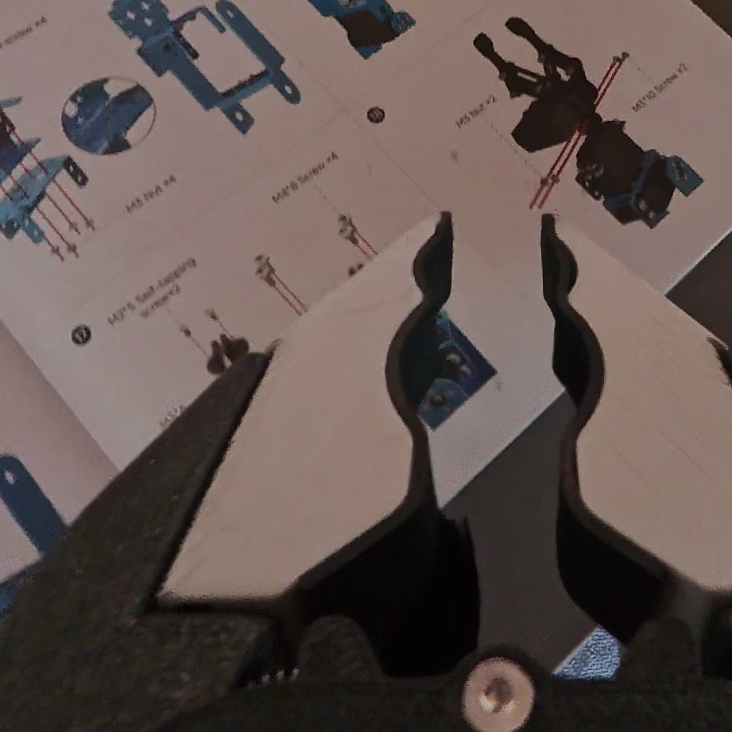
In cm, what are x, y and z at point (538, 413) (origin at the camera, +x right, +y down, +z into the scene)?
(4.7, 1.2, 16.5)

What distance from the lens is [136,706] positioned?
6.4cm

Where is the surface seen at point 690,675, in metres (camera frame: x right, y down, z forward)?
(0.029, 0.027, 0.055)

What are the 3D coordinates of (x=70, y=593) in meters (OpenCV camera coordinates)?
(-0.027, 0.021, 0.074)

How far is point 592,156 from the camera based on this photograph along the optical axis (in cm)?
17.0

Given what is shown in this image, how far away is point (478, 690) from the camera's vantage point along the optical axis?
0.184 feet

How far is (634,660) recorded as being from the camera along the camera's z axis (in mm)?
57

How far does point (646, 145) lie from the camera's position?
0.549ft

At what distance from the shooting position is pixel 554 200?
0.170 meters

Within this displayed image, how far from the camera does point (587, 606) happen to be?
0.077 m

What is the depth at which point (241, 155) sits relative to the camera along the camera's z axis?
0.607ft

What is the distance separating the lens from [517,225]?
6.73 inches
